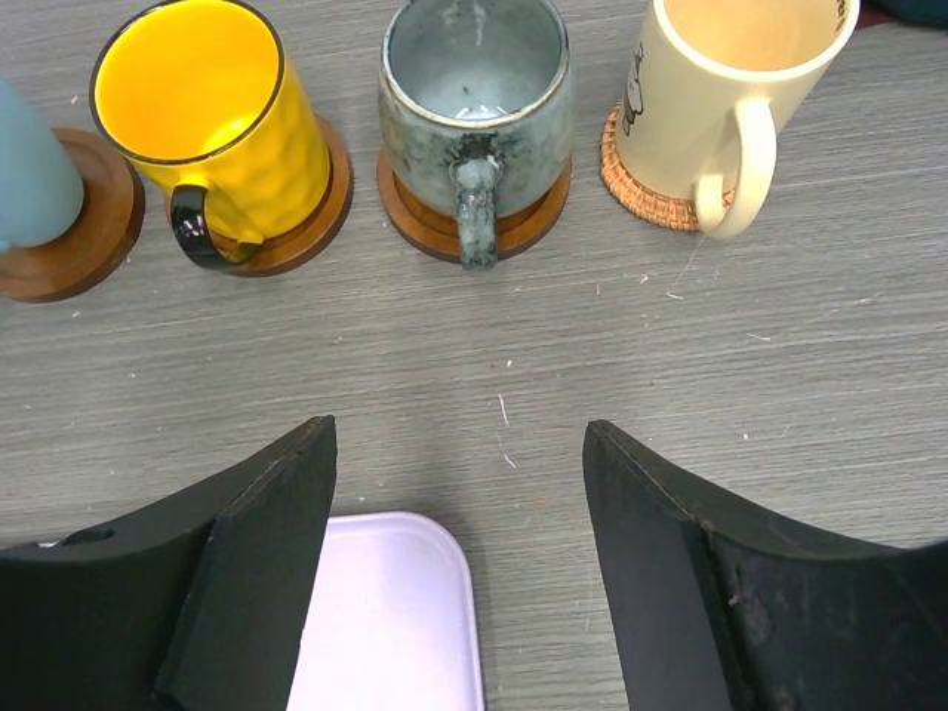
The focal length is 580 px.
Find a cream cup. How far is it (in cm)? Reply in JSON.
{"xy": [732, 89], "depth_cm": 23.1}
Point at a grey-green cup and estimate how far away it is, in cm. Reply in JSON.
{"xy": [476, 104], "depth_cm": 32.3}
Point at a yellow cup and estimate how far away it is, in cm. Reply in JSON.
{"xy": [209, 126], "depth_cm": 32.3}
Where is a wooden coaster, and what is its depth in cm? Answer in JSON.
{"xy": [80, 236], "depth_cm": 33.2}
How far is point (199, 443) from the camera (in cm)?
30.8
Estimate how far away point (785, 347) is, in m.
0.30
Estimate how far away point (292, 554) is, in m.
0.11
